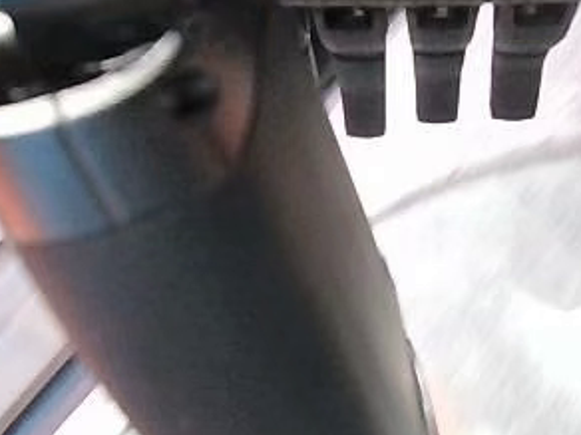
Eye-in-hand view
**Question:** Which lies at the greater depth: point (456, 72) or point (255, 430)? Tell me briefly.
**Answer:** Of the two, point (456, 72) and point (255, 430), the farther is point (456, 72).

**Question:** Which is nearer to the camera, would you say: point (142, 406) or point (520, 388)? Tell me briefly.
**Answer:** Between point (142, 406) and point (520, 388), the lens is nearest to point (142, 406).

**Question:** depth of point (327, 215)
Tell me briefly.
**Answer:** The camera is separated from point (327, 215) by 6.6 centimetres.

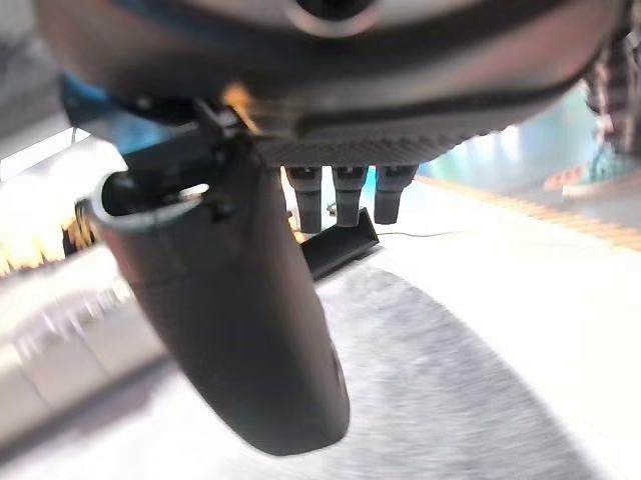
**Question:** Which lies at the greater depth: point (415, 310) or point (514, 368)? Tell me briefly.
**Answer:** Of the two, point (415, 310) and point (514, 368), the farther is point (415, 310).

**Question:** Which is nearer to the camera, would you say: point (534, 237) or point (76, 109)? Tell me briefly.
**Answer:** Between point (534, 237) and point (76, 109), the lens is nearest to point (76, 109).

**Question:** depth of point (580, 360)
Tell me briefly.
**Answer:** The camera is separated from point (580, 360) by 46.4 centimetres.

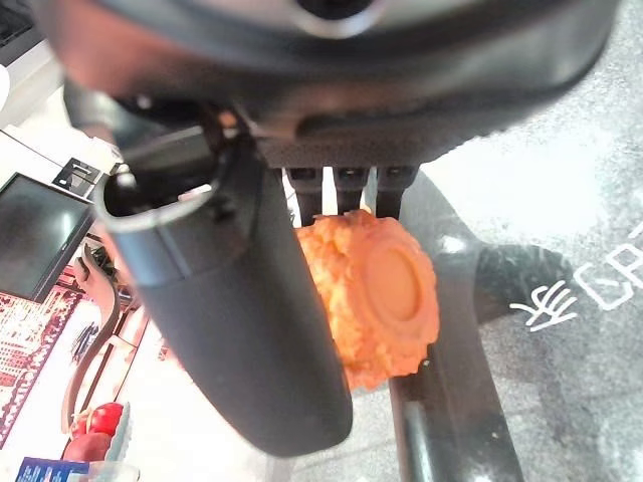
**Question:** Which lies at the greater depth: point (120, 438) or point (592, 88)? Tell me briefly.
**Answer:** Of the two, point (120, 438) and point (592, 88), the farther is point (120, 438).

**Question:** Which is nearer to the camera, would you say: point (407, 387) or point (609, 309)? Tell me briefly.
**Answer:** Between point (407, 387) and point (609, 309), the lens is nearest to point (609, 309).

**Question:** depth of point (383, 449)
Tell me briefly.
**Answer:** The camera is separated from point (383, 449) by 16.5 centimetres.

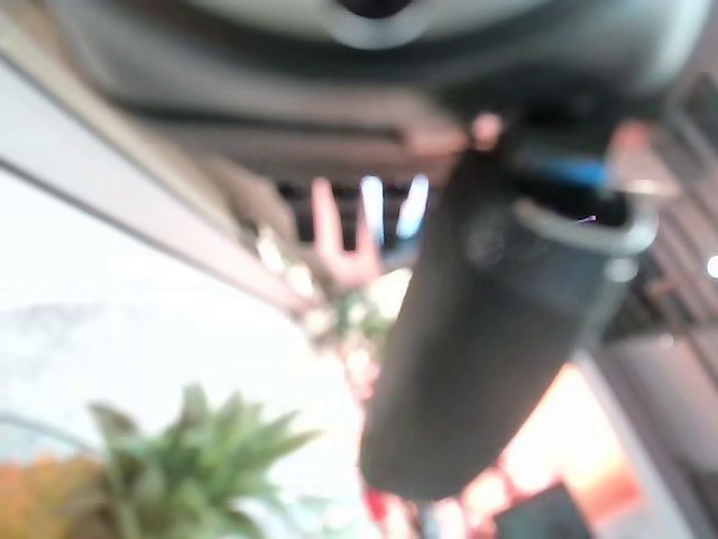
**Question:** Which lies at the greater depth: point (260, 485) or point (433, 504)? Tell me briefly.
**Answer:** Of the two, point (260, 485) and point (433, 504), the farther is point (260, 485).

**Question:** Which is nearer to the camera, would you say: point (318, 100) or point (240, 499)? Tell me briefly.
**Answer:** Between point (318, 100) and point (240, 499), the lens is nearest to point (318, 100).

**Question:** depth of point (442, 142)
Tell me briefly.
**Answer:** The camera is separated from point (442, 142) by 6.0 centimetres.

